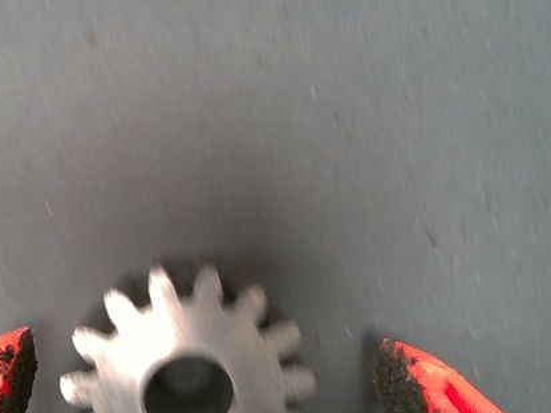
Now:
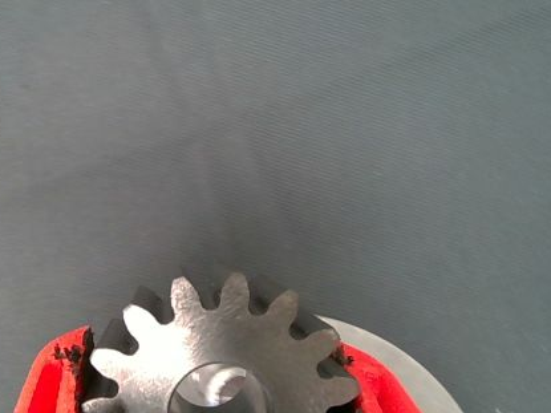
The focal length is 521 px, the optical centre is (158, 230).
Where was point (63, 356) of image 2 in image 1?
on the gripper
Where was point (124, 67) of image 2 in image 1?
out of view
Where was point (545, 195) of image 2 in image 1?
out of view
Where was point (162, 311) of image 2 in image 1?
on the gripper
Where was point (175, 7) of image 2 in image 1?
out of view
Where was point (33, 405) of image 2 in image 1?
on the gripper
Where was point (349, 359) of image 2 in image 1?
on the gripper
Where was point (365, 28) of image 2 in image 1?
out of view
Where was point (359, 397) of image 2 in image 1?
on the gripper
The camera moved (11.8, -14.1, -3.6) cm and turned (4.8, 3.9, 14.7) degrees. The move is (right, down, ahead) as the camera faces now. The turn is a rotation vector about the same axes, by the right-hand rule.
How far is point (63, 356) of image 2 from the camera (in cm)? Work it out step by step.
Same point in image 1: it moves with the camera, so can't triangulate
Depth ≈ 8.3 cm
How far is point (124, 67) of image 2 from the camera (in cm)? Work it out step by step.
Same point in image 1: out of view, so can't triangulate
Depth ≈ 16.5 cm
